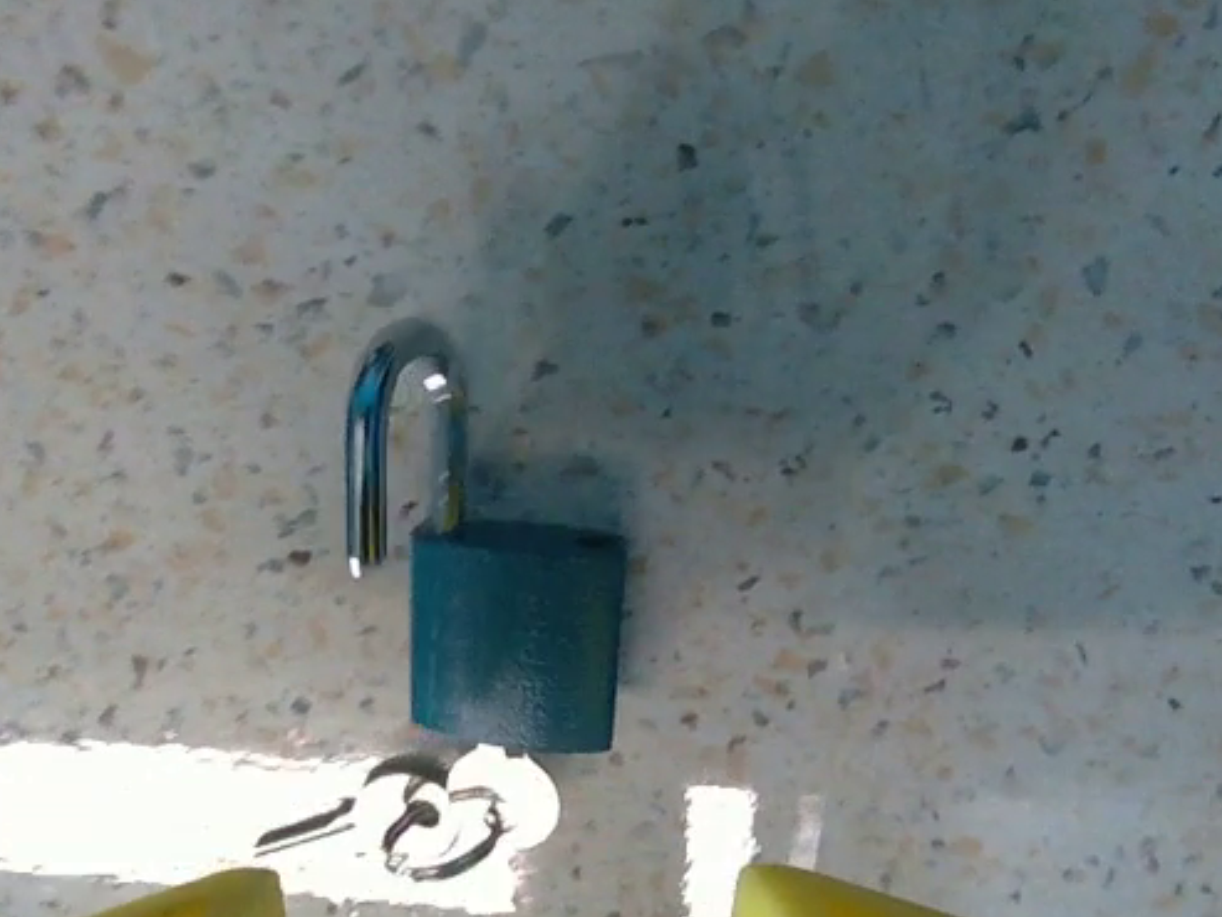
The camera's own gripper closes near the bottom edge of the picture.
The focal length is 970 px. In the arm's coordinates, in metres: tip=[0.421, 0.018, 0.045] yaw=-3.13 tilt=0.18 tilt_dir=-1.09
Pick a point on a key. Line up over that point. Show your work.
Key: at (484, 806)
Going straight down, the gripper lands at: (526, 749)
Error right in the picture ≈ -0.005 m
Error up in the picture ≈ -0.009 m
Picture right, in the arm's axes = (cos(yaw), sin(yaw)) = (cos(-3.13), sin(-3.13)) = (-1.000, -0.012)
Picture up, in the arm's axes = (-sin(yaw), cos(yaw)) = (0.012, -1.000)
Move = error right × picture right + error up × picture up = -0.005 × (-1.000, -0.012) + (-0.009) × (0.012, -1.000) = (0.005, 0.009) m
New position = tip + move = (0.421, 0.018) + (0.005, 0.009) = (0.426, 0.027) m
Length of the move = √(0.005² + 0.009²) = 0.010 m
Lined up before the move (within 0.02 m)? 0.010 < 0.02, so yes
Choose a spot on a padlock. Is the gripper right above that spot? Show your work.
Padlock: at (514, 638)
Going straight down, the gripper lands at: (526, 749)
Error right in the picture ≈ -0.001 m
Error up in the picture ≈ 0.020 m
Picture right, in the arm's axes = (cos(yaw), sin(yaw)) = (cos(-3.13), sin(-3.13)) = (-1.000, -0.012)
Picture up, in the arm's axes = (-sin(yaw), cos(yaw)) = (0.012, -1.000)
Move = error right × picture right + error up × picture up = -0.001 × (-1.000, -0.012) + 0.020 × (0.012, -1.000) = (0.001, -0.020) m
New position = tip + move = (0.421, 0.018) + (0.001, -0.020) = (0.422, -0.002) m
Length of the move = √(0.001² + (-0.020)²) = 0.02002 m
Lined up (within 0.02 m)? 0.02002 ≥ 0.02, so no
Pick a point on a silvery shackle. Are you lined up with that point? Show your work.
Silvery shackle: at (368, 444)
Going straight down, the gripper lands at: (526, 749)
Error right in the picture ≈ -0.017 m
Error up in the picture ≈ 0.041 m
Picture right, in the arm's axes = (cos(yaw), sin(yaw)) = (cos(-3.13), sin(-3.13)) = (-1.000, -0.012)
Picture up, in the arm's axes = (-sin(yaw), cos(yaw)) = (0.012, -1.000)
Move = error right × picture right + error up × picture up = -0.017 × (-1.000, -0.012) + 0.041 × (0.012, -1.000) = (0.017, -0.041) m
New position = tip + move = (0.421, 0.018) + (0.017, -0.041) = (0.438, -0.023) m
Length of the move = √(0.017² + (-0.041)²) = 0.044 m
Lined up (within 0.02 m)? 0.044 ≥ 0.02, so no
